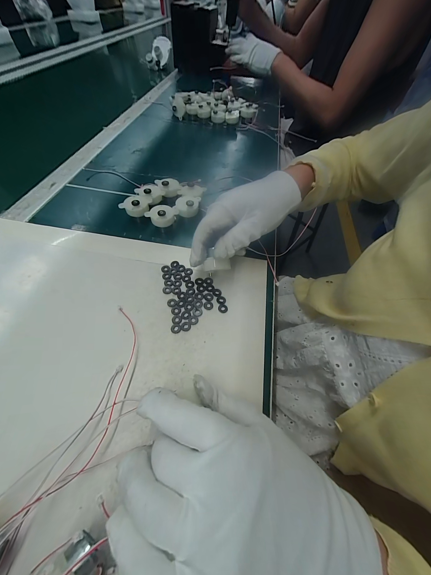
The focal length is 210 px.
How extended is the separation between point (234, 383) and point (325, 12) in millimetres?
1159

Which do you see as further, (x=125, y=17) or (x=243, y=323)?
(x=125, y=17)

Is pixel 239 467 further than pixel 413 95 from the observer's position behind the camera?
No

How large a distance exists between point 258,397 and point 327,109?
2.485ft

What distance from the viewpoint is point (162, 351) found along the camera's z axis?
8.18 inches

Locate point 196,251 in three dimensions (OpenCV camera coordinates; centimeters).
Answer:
(-2.2, -3.8, 23.3)

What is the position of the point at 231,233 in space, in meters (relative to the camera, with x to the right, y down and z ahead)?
(0.017, -0.056, 0.228)

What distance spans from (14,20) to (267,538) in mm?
1853

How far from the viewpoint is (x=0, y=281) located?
0.245 m

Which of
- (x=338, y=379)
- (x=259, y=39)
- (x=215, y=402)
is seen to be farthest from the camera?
(x=259, y=39)

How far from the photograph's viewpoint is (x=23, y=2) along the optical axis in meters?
0.999

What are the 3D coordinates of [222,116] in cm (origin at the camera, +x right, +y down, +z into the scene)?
(1.5, -38.8, 49.7)

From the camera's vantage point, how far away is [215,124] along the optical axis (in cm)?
50.8

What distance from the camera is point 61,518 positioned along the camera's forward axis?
5.48 inches

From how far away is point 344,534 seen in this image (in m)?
0.112

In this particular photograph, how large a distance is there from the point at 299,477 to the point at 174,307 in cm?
17.4

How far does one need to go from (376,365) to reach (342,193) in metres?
0.263

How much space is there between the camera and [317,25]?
0.732m

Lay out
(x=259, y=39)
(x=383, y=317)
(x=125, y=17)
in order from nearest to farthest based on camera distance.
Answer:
(x=383, y=317), (x=259, y=39), (x=125, y=17)

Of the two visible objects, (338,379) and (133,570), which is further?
(338,379)

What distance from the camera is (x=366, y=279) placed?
22.7 centimetres

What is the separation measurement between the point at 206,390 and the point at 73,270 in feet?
0.723

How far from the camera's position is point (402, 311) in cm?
18.6
